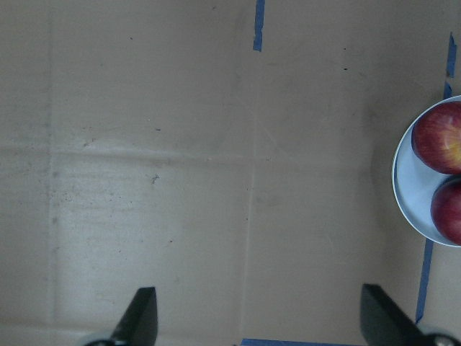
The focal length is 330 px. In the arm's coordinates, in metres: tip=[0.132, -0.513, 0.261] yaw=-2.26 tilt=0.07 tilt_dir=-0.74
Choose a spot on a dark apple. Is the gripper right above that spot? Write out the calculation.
Dark apple: at (436, 135)
Spot straight below the gripper: (242, 214)
Error right in the picture: about 0.198 m
Error up in the picture: about 0.088 m
Picture right, in the arm's axes = (cos(yaw), sin(yaw)) = (cos(-2.26), sin(-2.26)) = (-0.636, -0.772)
Picture up, in the arm's axes = (-sin(yaw), cos(yaw)) = (0.772, -0.636)
Move = error right * picture right + error up * picture up = 0.198 * (-0.636, -0.772) + 0.088 * (0.772, -0.636) = (-0.058, -0.209) m
Goal = tip + move = (0.132, -0.513) + (-0.058, -0.209) = (0.074, -0.722) m
Distance to move = sqrt((-0.058)^2 + (-0.209)^2) = 0.217 m
Lined up (within 0.02 m)? 0.217 >= 0.02, so no
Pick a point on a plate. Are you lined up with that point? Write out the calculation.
Plate: at (415, 182)
Spot straight below the gripper: (242, 214)
Error right in the picture: about 0.207 m
Error up in the picture: about 0.036 m
Picture right, in the arm's axes = (cos(yaw), sin(yaw)) = (cos(-2.26), sin(-2.26)) = (-0.636, -0.772)
Picture up, in the arm's axes = (-sin(yaw), cos(yaw)) = (0.772, -0.636)
Move = error right * picture right + error up * picture up = 0.207 * (-0.636, -0.772) + 0.036 * (0.772, -0.636) = (-0.104, -0.183) m
Goal = tip + move = (0.132, -0.513) + (-0.104, -0.183) = (0.028, -0.696) m
Distance to move = sqrt((-0.104)^2 + (-0.183)^2) = 0.210 m
Lined up (within 0.02 m)? 0.210 >= 0.02, so no
